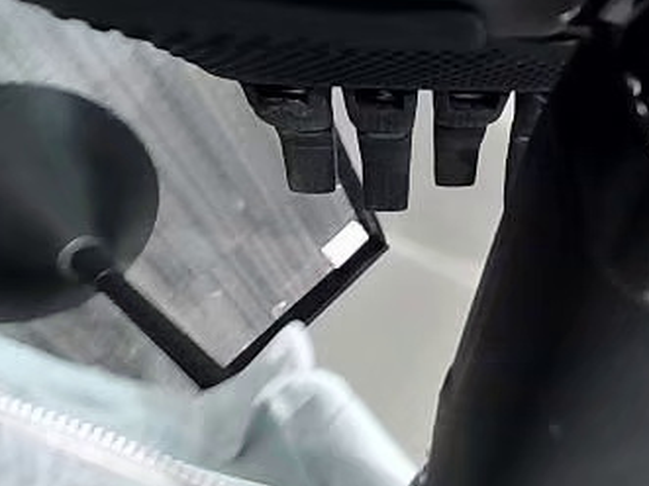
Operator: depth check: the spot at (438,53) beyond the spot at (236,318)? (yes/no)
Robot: no
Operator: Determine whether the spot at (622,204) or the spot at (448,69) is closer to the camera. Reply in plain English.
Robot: The spot at (622,204) is closer.
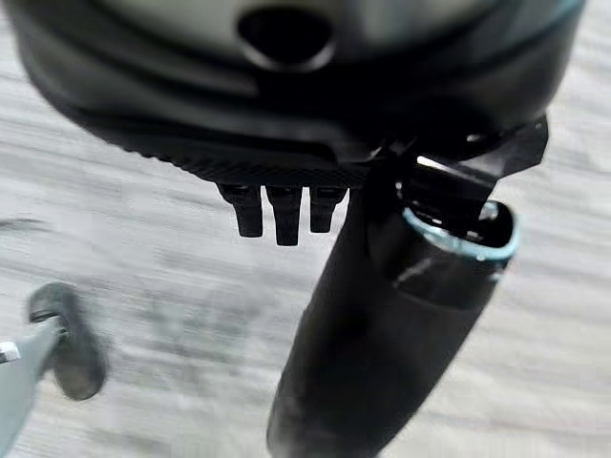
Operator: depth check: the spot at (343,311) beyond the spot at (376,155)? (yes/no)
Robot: yes
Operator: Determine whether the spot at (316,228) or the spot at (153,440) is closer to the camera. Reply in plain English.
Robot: The spot at (316,228) is closer.
